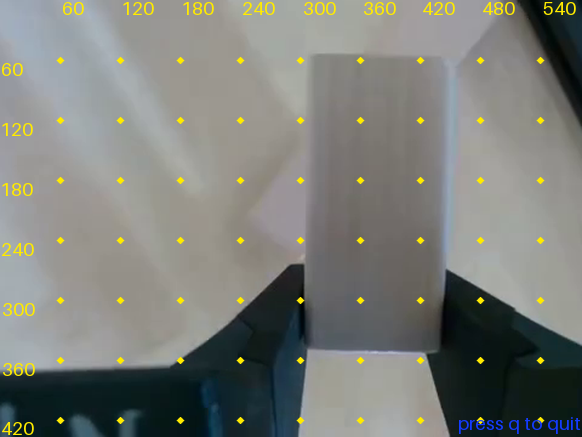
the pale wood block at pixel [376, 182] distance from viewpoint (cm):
8
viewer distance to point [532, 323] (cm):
7
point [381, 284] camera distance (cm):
9
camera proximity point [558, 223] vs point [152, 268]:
point [558, 223]
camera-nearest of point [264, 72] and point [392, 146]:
point [392, 146]
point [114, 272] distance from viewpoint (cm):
20
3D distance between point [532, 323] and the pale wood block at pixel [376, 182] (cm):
4
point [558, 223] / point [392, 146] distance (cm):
12
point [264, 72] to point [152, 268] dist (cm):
11
